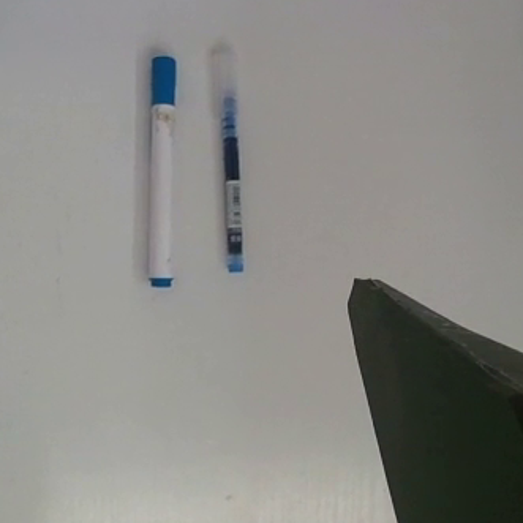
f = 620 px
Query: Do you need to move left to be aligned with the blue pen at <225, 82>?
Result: Nope
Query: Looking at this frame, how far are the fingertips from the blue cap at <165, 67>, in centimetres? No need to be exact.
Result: 26 centimetres
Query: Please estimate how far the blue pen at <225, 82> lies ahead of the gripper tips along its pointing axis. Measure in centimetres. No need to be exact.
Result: 24 centimetres
